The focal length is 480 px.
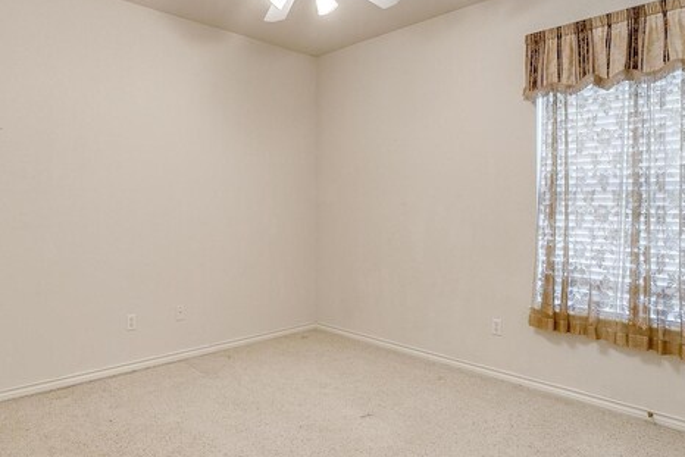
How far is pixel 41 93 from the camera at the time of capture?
2803 mm

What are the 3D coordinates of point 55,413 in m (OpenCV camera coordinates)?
(-1.60, 1.03, 2.58)

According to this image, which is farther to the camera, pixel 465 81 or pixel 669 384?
pixel 465 81

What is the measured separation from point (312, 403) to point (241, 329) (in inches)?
52.5

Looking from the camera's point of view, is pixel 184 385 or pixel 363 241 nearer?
pixel 184 385

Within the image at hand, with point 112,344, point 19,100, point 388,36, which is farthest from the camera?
point 388,36

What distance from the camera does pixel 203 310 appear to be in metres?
3.74

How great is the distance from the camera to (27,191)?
2771 millimetres

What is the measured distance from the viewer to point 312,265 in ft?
15.2

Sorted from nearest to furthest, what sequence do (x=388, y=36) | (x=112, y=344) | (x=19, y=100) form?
(x=19, y=100)
(x=112, y=344)
(x=388, y=36)

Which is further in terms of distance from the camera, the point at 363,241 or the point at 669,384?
the point at 363,241

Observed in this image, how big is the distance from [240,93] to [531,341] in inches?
112

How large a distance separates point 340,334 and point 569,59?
2804mm

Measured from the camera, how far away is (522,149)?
10.8 feet

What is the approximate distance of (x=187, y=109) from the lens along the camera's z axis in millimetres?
3566

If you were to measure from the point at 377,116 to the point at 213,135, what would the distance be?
1377 millimetres

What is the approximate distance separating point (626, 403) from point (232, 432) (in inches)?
86.5

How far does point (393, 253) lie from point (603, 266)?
1.53m

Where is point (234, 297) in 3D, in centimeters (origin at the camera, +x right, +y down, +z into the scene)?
(-91, 57, 396)

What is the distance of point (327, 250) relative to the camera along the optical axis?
15.0 ft

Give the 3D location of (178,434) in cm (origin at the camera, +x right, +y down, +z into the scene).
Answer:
(-83, 104, 242)

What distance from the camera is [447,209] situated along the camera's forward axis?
3677 mm

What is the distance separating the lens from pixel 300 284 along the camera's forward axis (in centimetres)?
453
